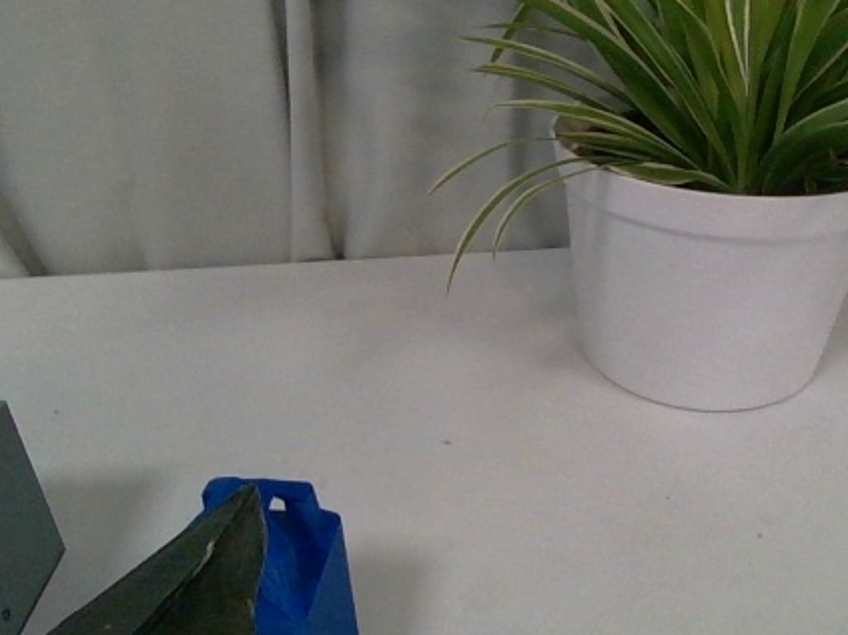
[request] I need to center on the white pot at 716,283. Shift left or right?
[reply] It's right for the white pot at 716,283.
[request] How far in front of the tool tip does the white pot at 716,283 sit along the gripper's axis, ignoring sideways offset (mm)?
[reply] 263 millimetres from the fingertips.
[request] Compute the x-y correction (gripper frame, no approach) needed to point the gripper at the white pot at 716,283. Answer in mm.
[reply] It's 86 millimetres right and 103 millimetres down.
